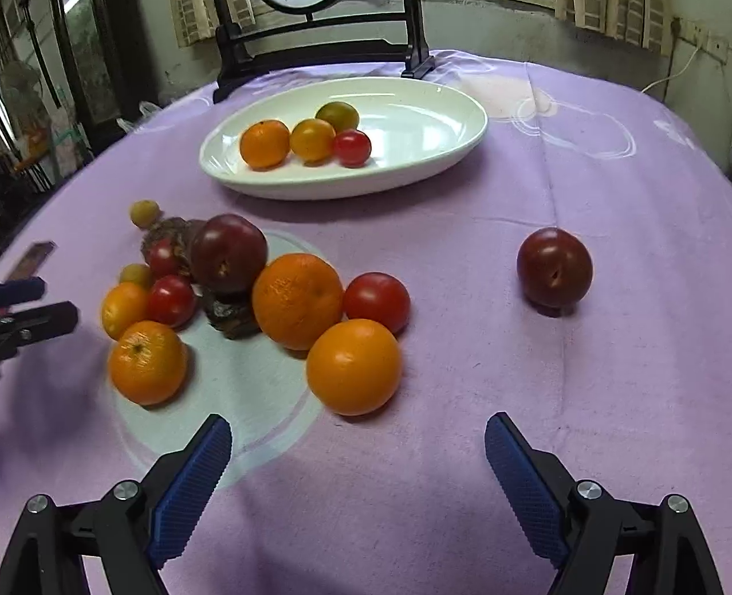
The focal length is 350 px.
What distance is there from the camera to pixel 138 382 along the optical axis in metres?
0.14

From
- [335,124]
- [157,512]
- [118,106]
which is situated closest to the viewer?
[157,512]

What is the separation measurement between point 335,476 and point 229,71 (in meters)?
0.67

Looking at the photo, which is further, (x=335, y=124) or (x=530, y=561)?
(x=335, y=124)

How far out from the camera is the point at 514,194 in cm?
23.7

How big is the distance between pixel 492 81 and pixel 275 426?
1.585 feet

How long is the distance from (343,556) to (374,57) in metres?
0.59

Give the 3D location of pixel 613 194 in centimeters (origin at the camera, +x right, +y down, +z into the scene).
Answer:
(19.9, -8.7, 22.5)

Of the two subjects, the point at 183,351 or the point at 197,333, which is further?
the point at 197,333

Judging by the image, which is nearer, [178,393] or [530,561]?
[530,561]

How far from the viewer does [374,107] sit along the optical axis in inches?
13.66

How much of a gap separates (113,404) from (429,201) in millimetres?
239

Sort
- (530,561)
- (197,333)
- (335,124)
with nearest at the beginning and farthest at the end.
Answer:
(530,561)
(197,333)
(335,124)

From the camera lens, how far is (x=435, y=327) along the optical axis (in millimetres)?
169

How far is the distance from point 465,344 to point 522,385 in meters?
0.03

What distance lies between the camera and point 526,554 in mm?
95

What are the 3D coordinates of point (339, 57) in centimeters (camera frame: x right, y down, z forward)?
(-3.9, -38.7, 47.2)

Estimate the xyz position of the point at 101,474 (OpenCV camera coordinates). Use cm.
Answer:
(-13.8, 8.9, 12.7)

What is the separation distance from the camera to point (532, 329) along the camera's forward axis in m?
0.16

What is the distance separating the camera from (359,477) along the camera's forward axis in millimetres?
125

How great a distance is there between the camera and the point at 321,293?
0.15 metres

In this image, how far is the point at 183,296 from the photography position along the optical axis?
0.18m

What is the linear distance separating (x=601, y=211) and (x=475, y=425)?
0.19 m
